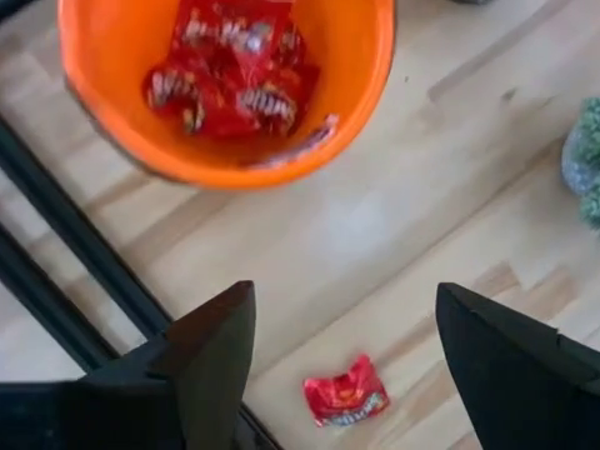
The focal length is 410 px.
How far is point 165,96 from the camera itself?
0.264m

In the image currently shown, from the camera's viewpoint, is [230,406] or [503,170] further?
[503,170]

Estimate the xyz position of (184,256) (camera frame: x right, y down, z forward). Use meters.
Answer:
(-0.098, 0.027, 0.349)

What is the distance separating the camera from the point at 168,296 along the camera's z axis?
351mm

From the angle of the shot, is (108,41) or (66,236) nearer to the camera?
(108,41)

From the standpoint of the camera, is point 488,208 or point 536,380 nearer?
point 536,380

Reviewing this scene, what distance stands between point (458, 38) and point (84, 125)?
328 mm

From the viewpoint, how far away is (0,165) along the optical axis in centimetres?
30.7

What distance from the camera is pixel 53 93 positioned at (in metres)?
0.321

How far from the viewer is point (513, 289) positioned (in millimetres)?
395

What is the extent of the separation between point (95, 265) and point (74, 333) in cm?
5.7

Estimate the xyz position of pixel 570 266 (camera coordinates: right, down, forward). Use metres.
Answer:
(0.276, 0.043, 0.401)

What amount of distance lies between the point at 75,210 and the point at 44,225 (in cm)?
2.9

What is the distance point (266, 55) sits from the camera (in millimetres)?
272

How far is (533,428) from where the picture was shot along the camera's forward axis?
0.221ft

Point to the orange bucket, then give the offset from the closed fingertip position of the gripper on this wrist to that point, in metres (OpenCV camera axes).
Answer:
(108, 63), offset (-0.116, -0.107, 0.112)

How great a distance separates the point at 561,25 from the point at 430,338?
1.053ft

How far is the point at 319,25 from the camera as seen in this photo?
280 millimetres
